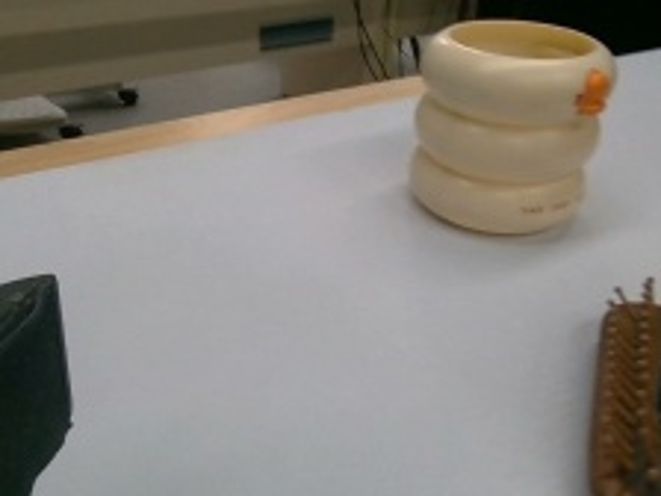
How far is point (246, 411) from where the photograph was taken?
0.25m

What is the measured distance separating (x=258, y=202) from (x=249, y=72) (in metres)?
1.49

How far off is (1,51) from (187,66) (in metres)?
0.41

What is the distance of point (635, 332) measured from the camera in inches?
10.30

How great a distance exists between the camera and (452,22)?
1860 mm

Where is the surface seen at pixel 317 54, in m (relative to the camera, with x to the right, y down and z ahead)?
(-0.037, -0.509, 1.699)

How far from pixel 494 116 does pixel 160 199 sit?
0.20 m

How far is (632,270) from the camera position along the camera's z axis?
0.35 meters

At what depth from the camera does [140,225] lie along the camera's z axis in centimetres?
36.7

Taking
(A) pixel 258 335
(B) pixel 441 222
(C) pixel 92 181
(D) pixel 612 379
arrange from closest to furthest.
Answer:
(D) pixel 612 379, (A) pixel 258 335, (B) pixel 441 222, (C) pixel 92 181

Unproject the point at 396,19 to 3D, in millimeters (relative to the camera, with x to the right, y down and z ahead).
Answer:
(177, -618, 1754)

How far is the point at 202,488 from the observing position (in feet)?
0.72

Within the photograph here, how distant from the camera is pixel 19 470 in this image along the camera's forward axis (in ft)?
0.25

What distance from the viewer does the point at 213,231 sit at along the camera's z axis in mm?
364

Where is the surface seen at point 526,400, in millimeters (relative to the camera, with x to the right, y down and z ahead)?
(79, 62, 263)

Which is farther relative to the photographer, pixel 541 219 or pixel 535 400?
pixel 541 219

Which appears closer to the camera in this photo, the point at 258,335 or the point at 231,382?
the point at 231,382

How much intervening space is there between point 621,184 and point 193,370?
1.018 ft

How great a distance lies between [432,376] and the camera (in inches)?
10.74

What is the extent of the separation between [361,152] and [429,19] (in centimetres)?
148.7

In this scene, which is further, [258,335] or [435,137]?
[435,137]

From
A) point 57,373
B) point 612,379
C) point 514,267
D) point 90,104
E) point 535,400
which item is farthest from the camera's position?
point 90,104

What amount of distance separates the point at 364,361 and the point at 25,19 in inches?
51.37
